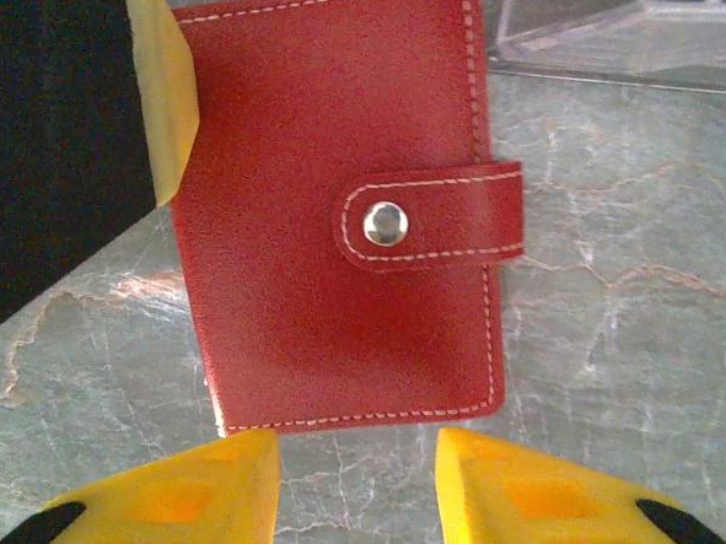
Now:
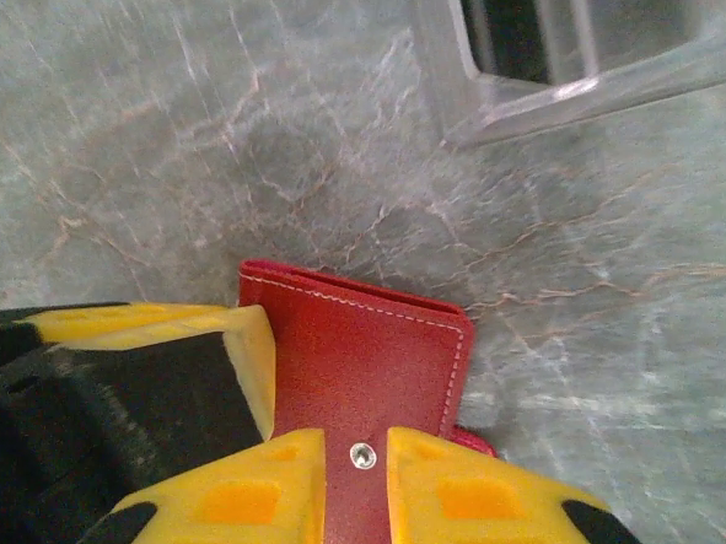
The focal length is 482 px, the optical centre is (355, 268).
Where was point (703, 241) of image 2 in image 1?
[690, 250]
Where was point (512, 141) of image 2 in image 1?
[555, 81]
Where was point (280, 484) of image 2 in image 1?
on the gripper
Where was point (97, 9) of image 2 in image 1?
out of view
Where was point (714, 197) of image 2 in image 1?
[718, 209]
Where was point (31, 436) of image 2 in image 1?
out of view
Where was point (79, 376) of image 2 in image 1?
out of view
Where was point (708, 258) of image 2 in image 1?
[687, 268]
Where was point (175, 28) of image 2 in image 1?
out of view
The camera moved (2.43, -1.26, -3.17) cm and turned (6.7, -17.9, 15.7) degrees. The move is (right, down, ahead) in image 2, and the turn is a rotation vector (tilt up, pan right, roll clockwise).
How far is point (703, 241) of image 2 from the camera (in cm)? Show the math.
In image 1: (690, 250)
Lens distortion: small
With the camera's turn undone = (690, 250) rotated by (-6.7, 17.9, -15.7) degrees = (961, 164)
Parallax in x = 961 − 703 = 258 px
Pixels from centre = 961 − 355 = 606 px
Depth = (focal length × move right − pixels from centre × move ahead) / parallax = (482 × 2.43 − 606 × (-3.17)) / 258 = (1171.26 − (-1921.02)) / 258 = 3092.28 / 258 = 12.0 cm
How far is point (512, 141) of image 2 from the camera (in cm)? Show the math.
In image 1: (555, 81)
Lens distortion: small
With the camera's turn undone = (555, 81) rotated by (-6.7, 17.9, -15.7) degrees = (682, 41)
Parallax in x = 682 − 512 = 170 px
Pixels from centre = 682 − 355 = 327 px
Depth = (focal length × move right − pixels from centre × move ahead) / parallax = (482 × 2.43 − 327 × (-3.17)) / 170 = (1171.26 − (-1036.59)) / 170 = 2207.85 / 170 = 13.0 cm
